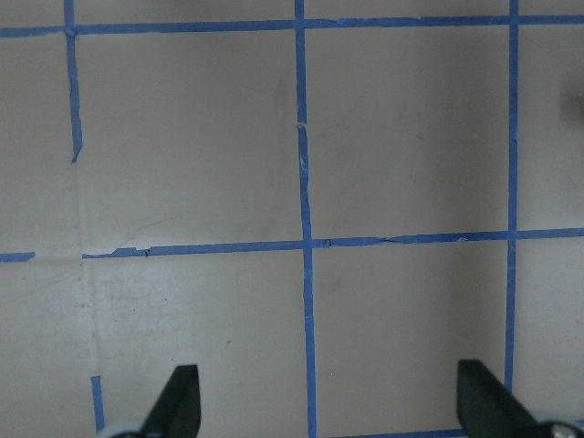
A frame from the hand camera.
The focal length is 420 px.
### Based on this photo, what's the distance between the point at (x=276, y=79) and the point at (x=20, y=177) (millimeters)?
297 mm

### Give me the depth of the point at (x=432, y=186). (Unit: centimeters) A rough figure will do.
48 cm

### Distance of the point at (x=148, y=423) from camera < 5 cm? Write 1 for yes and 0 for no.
0

